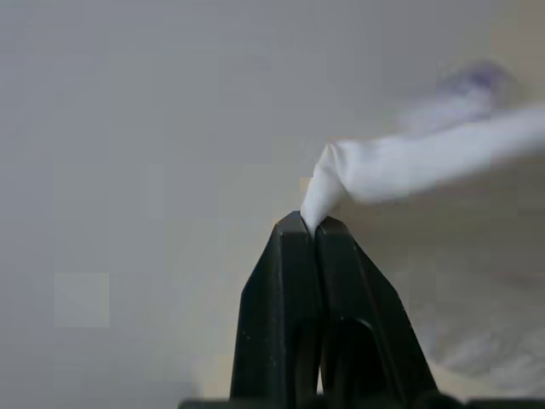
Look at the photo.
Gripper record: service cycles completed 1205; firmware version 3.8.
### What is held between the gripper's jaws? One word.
Cloth

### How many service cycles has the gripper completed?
The gripper has completed 1205 service cycles.

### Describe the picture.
A black gripper pinches a piece of white cloth above a plain pale surface, with a blurry white and purple patch at the upper right.

### Estimate the camera's range to point (315, 183). Report lengths in centimeters. Reply in plain English.
Its depth is about 8 cm.

### Estimate the camera's range to point (329, 239). Report lengths in centimeters. Reply in plain English.
It's 7 cm away.

### distance camera the cloth at (357, 169)
Report lengths in centimeters. Reply in plain English.
8 cm, roughly.

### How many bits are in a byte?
Eight bits

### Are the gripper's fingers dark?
Yes, the gripper's fingers are black.

